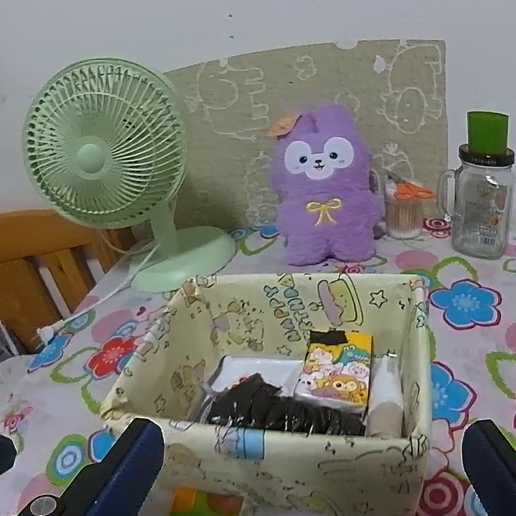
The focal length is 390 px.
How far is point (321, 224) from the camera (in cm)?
48.1
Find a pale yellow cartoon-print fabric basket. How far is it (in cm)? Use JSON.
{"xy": [221, 317], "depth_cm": 34.1}
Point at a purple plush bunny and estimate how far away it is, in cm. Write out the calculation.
Location: (320, 167)
Edges: (278, 193), (368, 179)
Size in pixels = √((368 - 278)² + (193 - 179)²) = 91 px
Actual size ≈ 11.9 cm
Depth = focal length × actual size / size in pixels = 390 × 11.9 / 91 = 51.0 cm
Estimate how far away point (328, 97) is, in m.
0.50
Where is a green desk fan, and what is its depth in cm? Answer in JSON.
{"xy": [104, 129], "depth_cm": 34.2}
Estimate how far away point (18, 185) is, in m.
0.61
